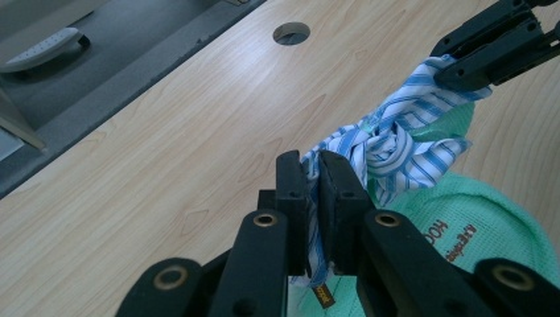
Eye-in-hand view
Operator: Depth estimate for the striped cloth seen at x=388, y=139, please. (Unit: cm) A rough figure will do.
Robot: Relative to the camera, the striped cloth seen at x=388, y=139 sits at a depth of 10 cm.
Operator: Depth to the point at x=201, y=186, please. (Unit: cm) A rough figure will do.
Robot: Relative to the camera, the point at x=201, y=186 sits at a depth of 27 cm.
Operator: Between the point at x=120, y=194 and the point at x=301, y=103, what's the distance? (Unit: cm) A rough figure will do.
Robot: The Euclidean distance from the point at x=120, y=194 to the point at x=301, y=103 measures 21 cm.
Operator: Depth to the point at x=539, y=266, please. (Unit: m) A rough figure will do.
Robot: The depth of the point at x=539, y=266 is 0.19 m.
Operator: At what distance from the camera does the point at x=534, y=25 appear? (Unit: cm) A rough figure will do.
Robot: The point at x=534, y=25 has a depth from the camera of 11 cm.
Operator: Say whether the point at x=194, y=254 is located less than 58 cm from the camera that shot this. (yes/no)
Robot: yes
